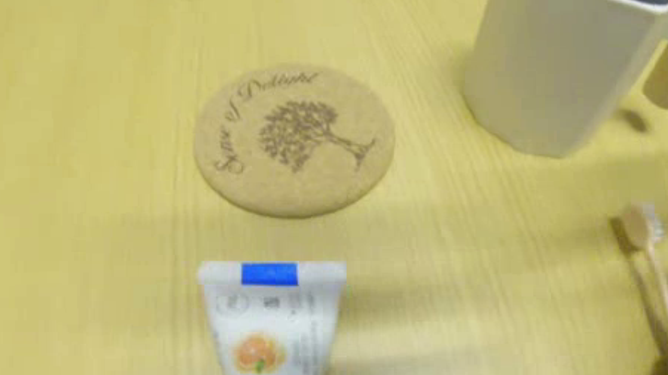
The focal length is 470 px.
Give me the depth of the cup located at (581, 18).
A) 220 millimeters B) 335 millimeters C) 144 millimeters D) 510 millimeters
C

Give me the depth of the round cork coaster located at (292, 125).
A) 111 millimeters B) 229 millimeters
B

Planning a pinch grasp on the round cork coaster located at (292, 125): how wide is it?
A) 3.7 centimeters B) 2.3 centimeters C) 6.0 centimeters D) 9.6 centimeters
D

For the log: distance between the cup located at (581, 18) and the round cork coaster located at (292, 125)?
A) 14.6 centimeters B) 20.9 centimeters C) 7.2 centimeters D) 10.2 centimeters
A

